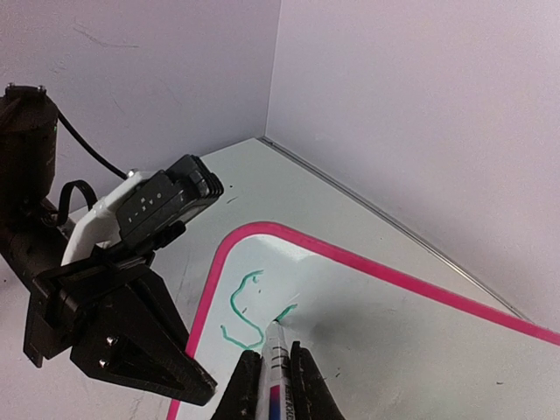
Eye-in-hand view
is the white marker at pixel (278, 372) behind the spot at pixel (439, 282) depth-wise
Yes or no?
no
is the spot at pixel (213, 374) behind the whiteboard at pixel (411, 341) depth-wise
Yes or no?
yes
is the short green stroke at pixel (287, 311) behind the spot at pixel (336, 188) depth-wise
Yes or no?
no
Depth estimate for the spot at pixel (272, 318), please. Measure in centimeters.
approximately 14 centimeters
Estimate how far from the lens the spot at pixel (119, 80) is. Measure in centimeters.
approximately 44 centimeters
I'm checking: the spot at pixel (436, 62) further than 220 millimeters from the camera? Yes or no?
yes
